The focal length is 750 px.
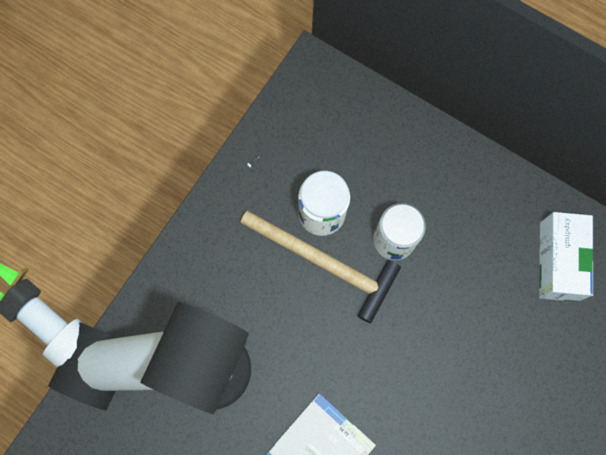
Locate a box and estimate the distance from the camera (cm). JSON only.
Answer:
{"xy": [566, 257], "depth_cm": 124.1}

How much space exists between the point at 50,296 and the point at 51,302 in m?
0.017

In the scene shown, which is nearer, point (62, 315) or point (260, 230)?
point (260, 230)

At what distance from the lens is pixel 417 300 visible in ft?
4.237

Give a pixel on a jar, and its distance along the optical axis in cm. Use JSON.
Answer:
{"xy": [323, 202], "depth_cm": 120.3}

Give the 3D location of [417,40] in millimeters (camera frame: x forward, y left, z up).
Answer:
(1314, -201, 327)

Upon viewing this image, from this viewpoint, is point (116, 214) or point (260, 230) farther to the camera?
point (116, 214)

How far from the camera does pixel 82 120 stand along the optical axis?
2196 mm

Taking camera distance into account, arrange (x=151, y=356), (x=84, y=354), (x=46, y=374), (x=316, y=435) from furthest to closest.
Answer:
(x=46, y=374) → (x=316, y=435) → (x=84, y=354) → (x=151, y=356)

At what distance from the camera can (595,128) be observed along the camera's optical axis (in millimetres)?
1236

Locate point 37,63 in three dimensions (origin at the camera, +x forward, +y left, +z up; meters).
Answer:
(2.238, 0.791, 0.489)

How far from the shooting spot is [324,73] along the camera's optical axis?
1393 millimetres

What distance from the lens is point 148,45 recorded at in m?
2.258

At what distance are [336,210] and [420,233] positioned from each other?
13.9 cm

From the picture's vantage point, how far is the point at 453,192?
4.397ft

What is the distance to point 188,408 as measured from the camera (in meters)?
1.241

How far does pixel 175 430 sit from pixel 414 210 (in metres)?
0.531

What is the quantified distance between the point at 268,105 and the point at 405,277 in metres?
0.400

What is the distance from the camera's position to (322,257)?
128.2 centimetres
